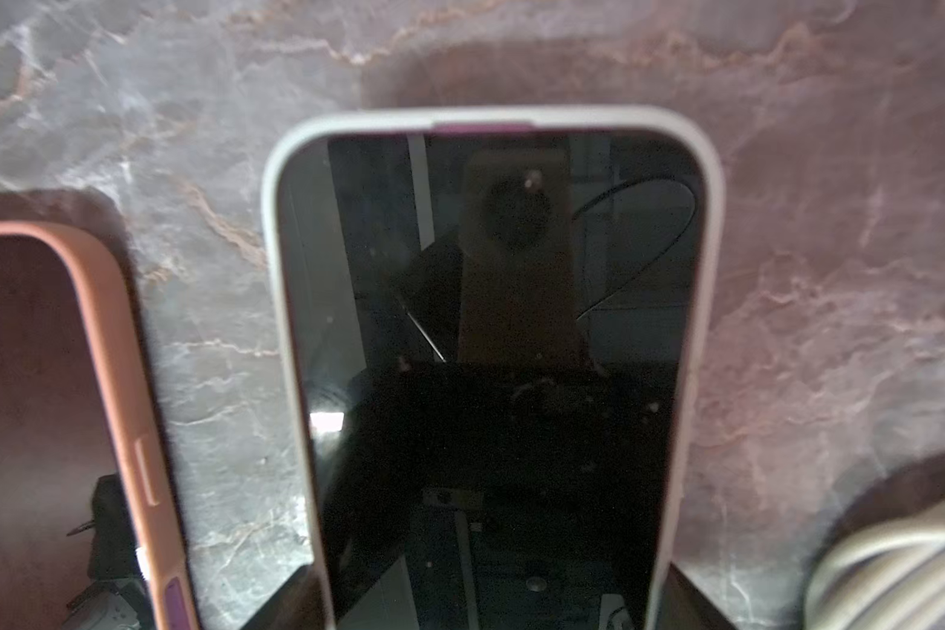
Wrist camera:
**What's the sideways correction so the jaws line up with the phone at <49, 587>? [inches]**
Left by 4.8 in

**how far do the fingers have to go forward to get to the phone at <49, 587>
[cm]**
1.2 cm

